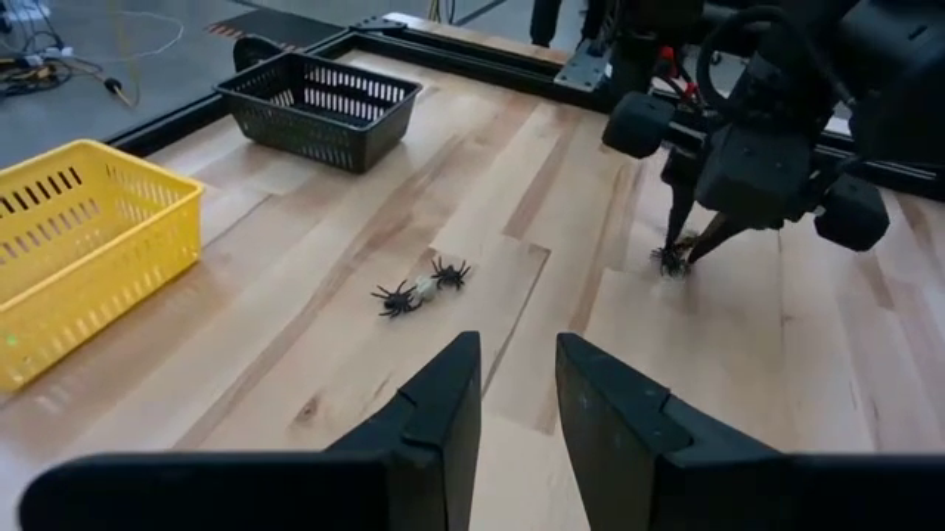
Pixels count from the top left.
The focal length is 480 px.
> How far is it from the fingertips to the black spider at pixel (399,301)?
About 8.7 in
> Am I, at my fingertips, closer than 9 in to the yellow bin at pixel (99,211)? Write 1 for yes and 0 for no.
0
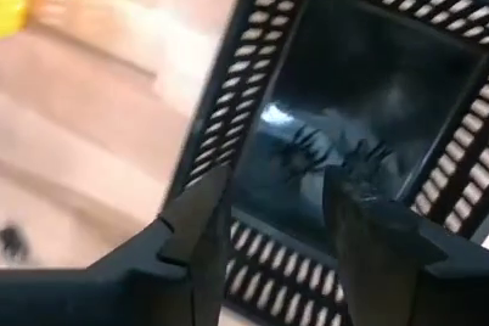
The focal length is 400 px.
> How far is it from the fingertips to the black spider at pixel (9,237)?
About 9.7 in
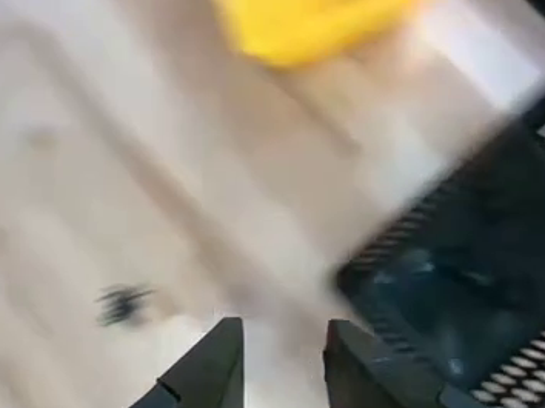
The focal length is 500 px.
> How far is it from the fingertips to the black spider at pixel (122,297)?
About 9.1 in
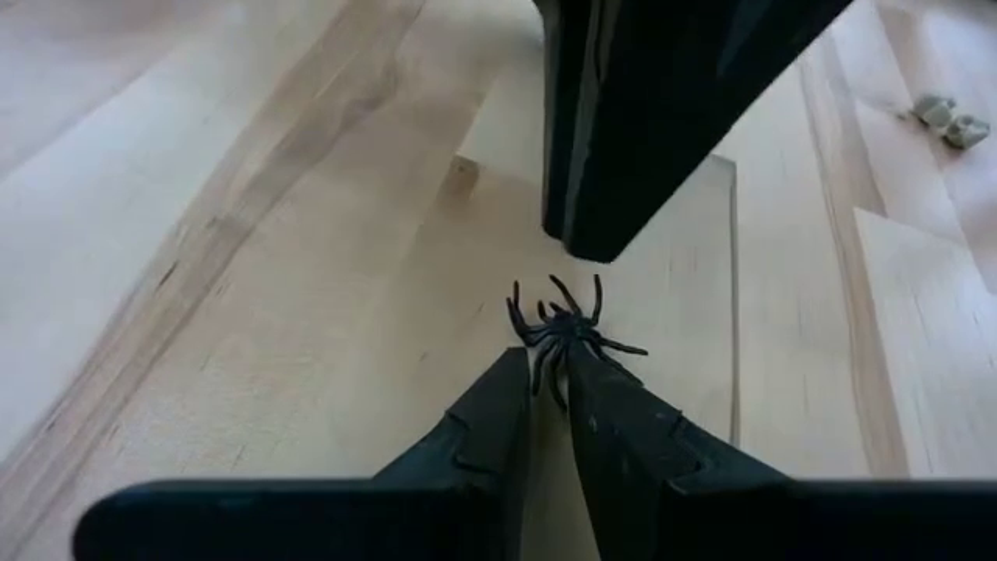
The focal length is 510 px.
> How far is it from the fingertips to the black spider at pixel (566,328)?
About 0.6 in
